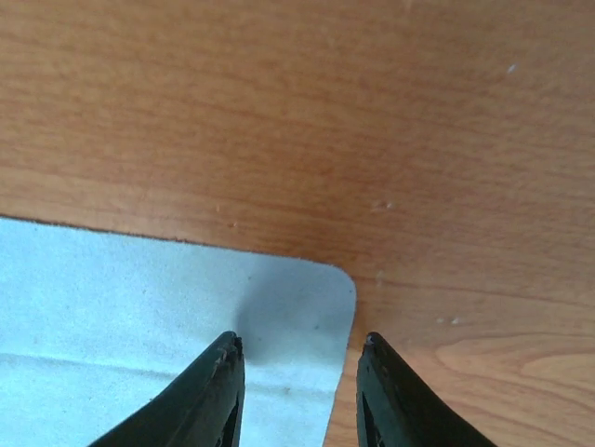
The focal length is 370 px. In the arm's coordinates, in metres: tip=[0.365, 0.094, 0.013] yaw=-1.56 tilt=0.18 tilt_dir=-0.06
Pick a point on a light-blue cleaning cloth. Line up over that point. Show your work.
Light-blue cleaning cloth: pixel (108, 314)
Where the gripper would land: (302, 338)
Gap right in the image ≈ -0.051 m
Gap up in the image ≈ 0.009 m
Image right, in the arm's axes = (cos(yaw), sin(yaw)) = (cos(-1.56), sin(-1.56)) = (0.011, -1.000)
Image up, in the arm's axes = (-sin(yaw), cos(yaw)) = (1.000, 0.011)
Move = gap right * image right + gap up * image up = -0.051 * (0.011, -1.000) + 0.009 * (1.000, 0.011) = (0.008, 0.051) m
Target = tip + move = (0.365, 0.094) + (0.008, 0.051) = (0.373, 0.145) m
Distance to move = sqrt(0.008^2 + 0.051^2) = 0.052 m
Lined up before moving (within 0.02 m)? 0.052 >= 0.02, so no
